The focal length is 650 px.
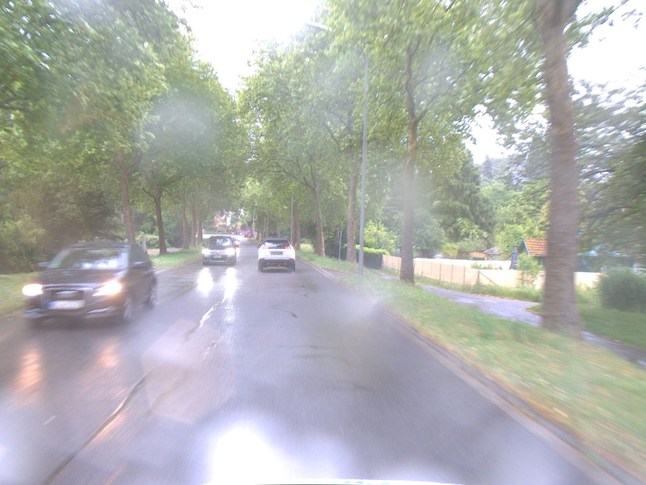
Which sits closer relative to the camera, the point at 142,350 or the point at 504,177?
the point at 142,350

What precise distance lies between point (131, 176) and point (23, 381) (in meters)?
39.8

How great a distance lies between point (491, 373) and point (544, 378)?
31.0 inches

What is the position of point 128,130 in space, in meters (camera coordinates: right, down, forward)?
(-7.44, -4.08, 24.67)

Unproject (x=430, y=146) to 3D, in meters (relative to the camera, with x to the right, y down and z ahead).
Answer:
(6.12, -5.21, 37.38)

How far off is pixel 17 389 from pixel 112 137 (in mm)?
12632

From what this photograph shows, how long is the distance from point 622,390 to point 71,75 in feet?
53.3

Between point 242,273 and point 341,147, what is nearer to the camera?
point 242,273

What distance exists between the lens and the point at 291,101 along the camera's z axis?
37.3m

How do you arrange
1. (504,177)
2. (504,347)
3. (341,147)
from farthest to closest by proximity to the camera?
(341,147) > (504,177) > (504,347)

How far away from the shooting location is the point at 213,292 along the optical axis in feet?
61.0

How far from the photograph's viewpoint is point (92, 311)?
11.5 metres

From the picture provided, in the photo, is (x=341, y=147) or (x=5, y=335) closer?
(x=5, y=335)

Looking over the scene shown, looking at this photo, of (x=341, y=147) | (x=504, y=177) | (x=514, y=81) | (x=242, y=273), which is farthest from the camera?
(x=341, y=147)

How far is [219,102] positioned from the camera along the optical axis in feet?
132

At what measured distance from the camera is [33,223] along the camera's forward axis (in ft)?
162

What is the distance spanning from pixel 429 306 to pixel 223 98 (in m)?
30.4

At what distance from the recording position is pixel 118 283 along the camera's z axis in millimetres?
11727

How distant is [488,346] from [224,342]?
12.4 feet

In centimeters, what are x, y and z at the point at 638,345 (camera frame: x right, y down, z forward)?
(869, 271, 1822)

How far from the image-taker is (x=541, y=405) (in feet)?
20.0

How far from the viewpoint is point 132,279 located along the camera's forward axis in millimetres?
12020

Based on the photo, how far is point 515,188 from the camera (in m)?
23.9
